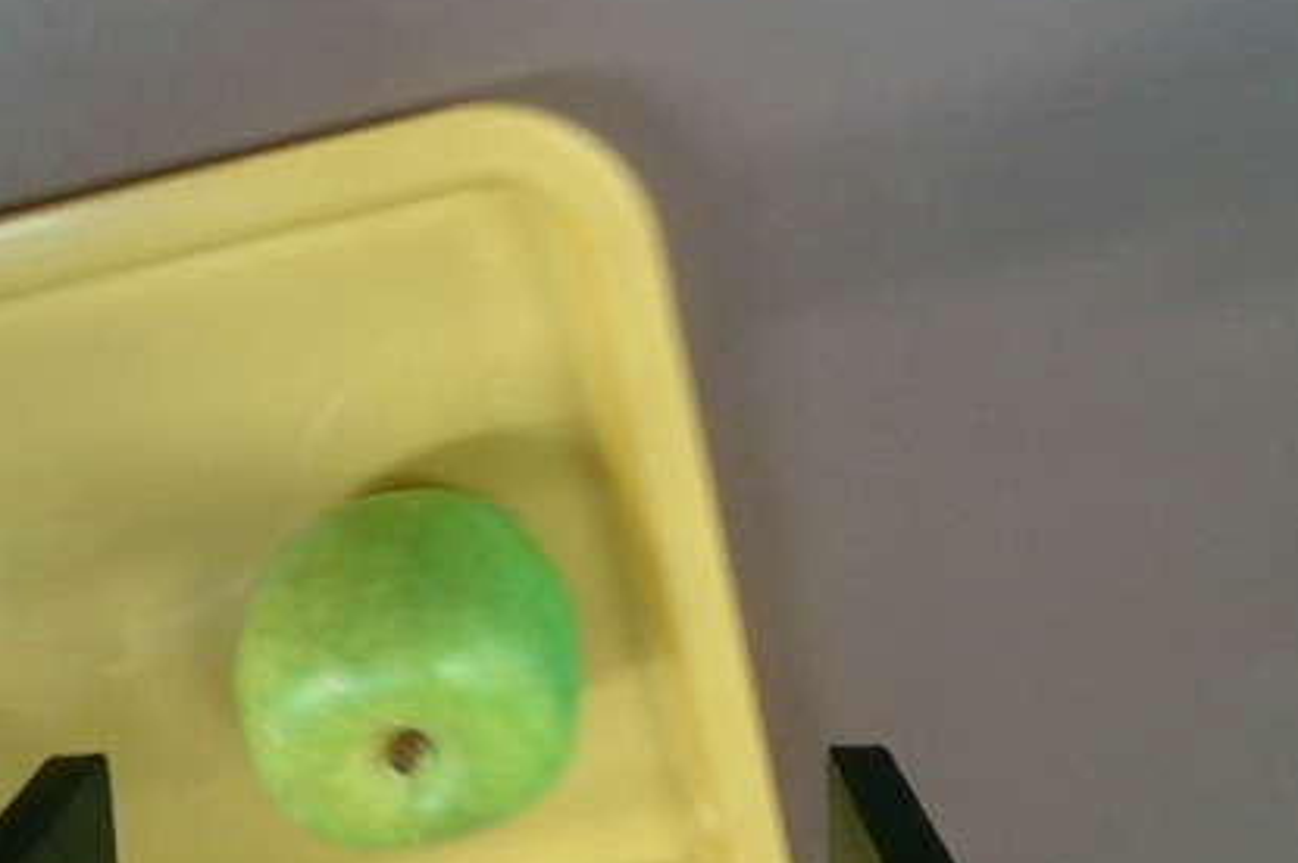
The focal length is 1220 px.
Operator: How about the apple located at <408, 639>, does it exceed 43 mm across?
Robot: yes
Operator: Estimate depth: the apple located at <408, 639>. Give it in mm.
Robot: I'd estimate 258 mm.
